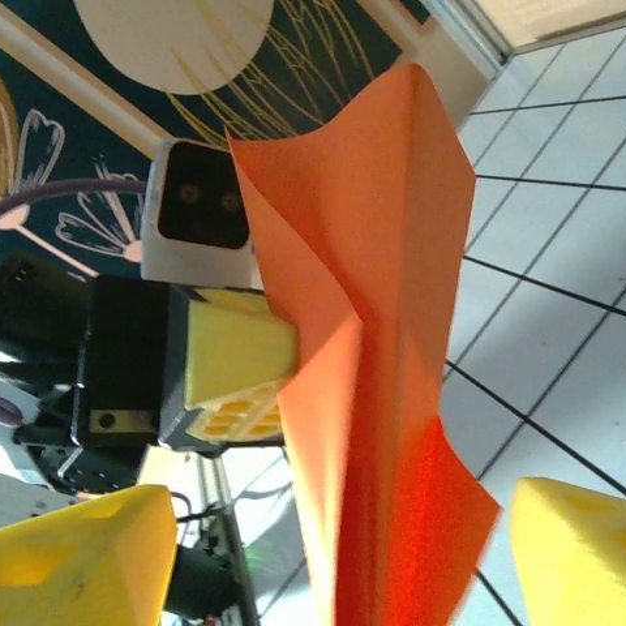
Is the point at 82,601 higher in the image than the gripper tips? No.
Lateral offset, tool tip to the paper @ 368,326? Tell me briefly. Roughly 0.008 meters to the right for the paper @ 368,326.
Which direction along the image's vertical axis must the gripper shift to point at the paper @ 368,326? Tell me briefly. Up, in the image.
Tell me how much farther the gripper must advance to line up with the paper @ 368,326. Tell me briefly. Estimated 0.045 meters.
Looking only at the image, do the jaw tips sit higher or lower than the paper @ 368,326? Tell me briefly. The jaw tips are lower in the image.
